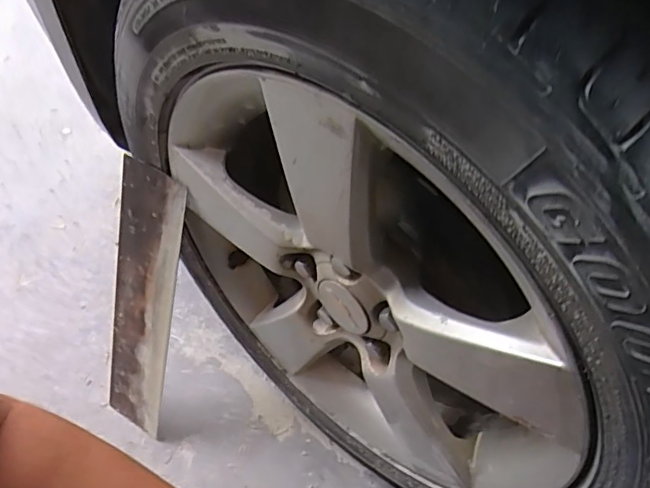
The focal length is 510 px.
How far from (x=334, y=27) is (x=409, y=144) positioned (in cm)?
6.9

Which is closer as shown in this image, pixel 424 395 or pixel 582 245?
pixel 582 245

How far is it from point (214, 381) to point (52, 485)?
42.5 centimetres

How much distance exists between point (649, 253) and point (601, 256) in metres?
0.02

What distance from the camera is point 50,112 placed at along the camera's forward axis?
3.575ft

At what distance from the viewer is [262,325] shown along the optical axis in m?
0.62

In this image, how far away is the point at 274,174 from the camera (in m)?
0.50

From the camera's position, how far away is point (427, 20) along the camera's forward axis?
0.22 meters

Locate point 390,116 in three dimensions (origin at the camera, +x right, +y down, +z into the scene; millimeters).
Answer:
(34, -66, 262)

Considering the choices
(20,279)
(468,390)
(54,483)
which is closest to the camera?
(54,483)

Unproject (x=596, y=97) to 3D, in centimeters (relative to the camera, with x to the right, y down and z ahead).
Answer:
(10.7, -5.8, 19.5)

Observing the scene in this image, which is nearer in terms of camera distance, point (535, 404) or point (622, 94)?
point (622, 94)

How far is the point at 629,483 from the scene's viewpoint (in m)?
0.29

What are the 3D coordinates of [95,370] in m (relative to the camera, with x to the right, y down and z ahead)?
(-0.330, 0.182, 0.759)

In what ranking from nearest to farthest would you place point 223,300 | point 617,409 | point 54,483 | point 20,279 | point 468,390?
point 617,409 → point 54,483 → point 468,390 → point 223,300 → point 20,279

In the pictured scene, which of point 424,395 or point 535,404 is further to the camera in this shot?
point 424,395

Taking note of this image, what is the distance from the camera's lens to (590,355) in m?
0.26

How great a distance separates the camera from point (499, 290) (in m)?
0.37

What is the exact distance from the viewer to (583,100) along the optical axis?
0.643ft

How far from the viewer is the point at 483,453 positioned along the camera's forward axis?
0.47 meters

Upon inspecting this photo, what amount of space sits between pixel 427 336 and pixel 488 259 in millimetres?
74

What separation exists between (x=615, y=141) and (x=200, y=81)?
0.935ft

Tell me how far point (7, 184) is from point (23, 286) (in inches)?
10.04
